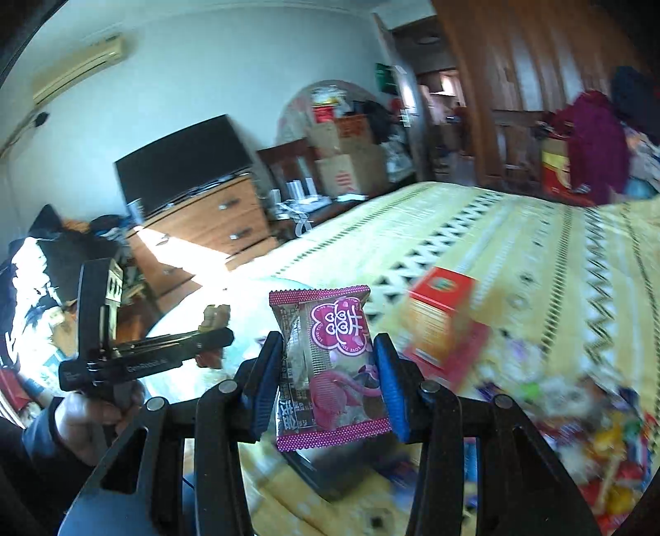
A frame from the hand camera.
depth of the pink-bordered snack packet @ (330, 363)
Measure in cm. 11
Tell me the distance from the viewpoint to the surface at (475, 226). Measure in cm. 73
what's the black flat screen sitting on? It's on top of a wooden chest of drawers.
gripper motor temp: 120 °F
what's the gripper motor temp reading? The gripper motor reads 120 °F.
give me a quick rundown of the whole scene A gripper is holding a shiny snack packet over a bed with a yellow patterned cover, with a pile of colourful packets off to the right. Another gripper is reaching in from the left with a hand on it. Behind the bed there are drawers, stacked cardboard boxes, an open door and heaps of clothes.
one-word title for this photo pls Bedroom
